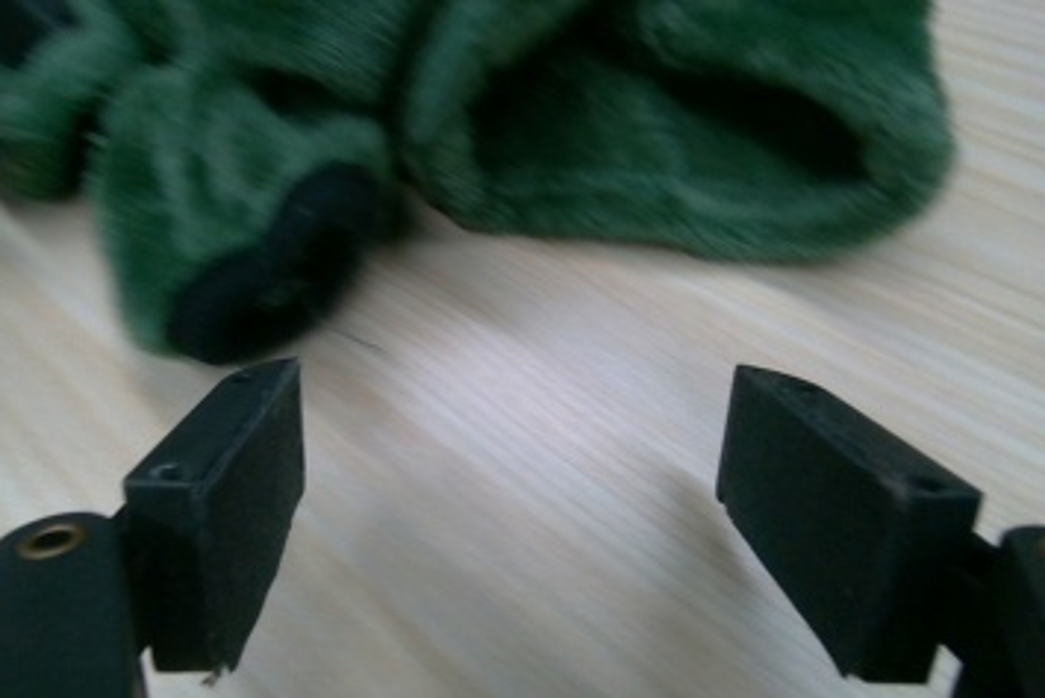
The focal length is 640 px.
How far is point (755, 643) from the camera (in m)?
0.101
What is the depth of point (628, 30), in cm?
13.2
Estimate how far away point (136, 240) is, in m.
0.125
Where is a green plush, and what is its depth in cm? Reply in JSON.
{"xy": [722, 128], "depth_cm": 13.8}
